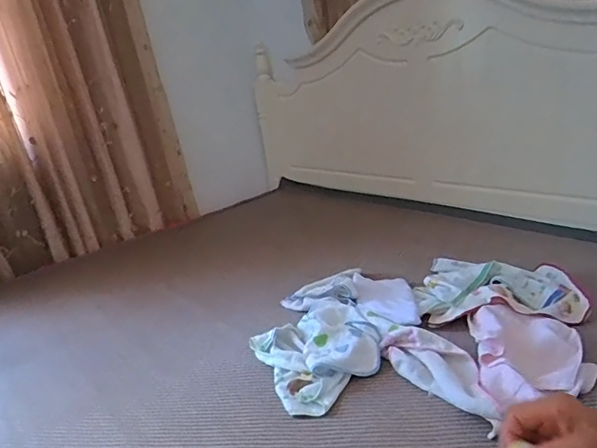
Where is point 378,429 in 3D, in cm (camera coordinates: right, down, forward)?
(14.2, 36.6, 81.1)

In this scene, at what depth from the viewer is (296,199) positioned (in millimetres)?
2115

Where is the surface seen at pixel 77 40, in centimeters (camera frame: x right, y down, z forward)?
(-83.1, -69.3, 173.8)

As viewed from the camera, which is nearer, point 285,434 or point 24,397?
point 285,434

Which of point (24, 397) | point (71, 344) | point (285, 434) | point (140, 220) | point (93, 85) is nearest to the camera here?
point (285, 434)

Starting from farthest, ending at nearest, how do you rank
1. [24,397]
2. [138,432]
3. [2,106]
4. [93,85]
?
[93,85] > [2,106] > [24,397] > [138,432]

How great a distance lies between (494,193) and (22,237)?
1721 mm

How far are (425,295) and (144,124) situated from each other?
1.438m

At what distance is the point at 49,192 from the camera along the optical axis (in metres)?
1.768

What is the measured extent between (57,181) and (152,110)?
49.6 cm

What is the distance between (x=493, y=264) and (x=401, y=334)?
1.346 ft

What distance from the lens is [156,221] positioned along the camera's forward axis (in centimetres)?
209.7

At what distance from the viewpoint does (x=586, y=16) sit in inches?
49.78

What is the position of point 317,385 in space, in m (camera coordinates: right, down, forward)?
(0.038, 0.313, 0.886)

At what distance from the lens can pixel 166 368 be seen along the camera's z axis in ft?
3.591

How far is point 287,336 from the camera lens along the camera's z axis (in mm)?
1038

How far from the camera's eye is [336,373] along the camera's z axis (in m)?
0.912

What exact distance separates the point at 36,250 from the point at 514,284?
166.7 centimetres

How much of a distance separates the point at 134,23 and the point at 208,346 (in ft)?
4.535

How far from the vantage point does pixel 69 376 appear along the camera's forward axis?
108.7cm

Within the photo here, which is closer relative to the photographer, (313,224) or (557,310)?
(557,310)

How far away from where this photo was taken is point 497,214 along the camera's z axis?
162.7 cm

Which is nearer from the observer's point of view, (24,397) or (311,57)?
(24,397)
